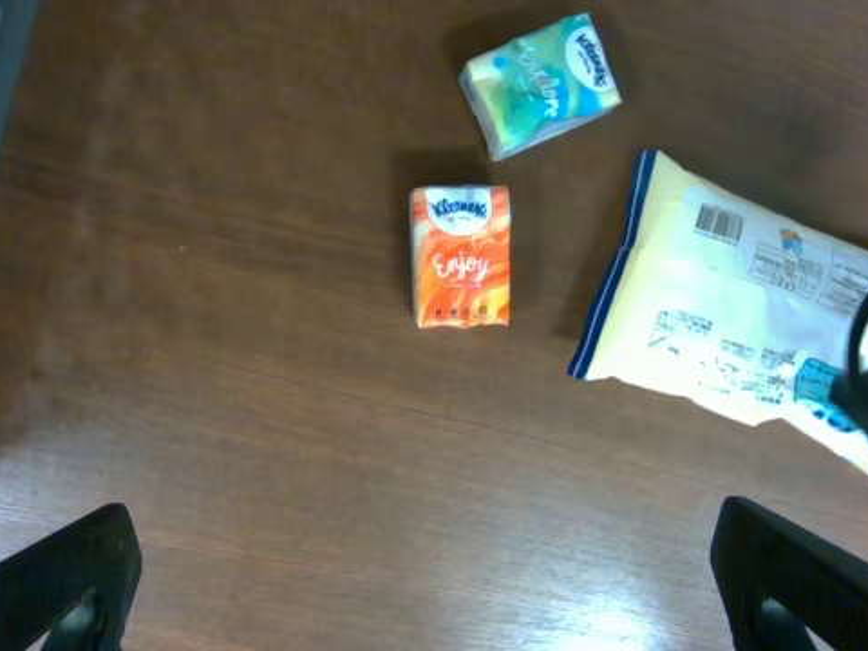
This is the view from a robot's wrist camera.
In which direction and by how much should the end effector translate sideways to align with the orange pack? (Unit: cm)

right by 1.4

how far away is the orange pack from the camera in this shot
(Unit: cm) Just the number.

30.8

